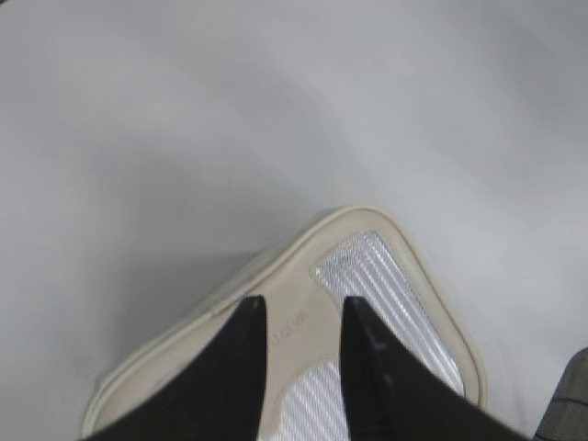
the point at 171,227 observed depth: 0.356 meters
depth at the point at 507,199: 0.449 meters
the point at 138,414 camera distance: 0.068 meters
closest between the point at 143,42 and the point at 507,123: the point at 143,42
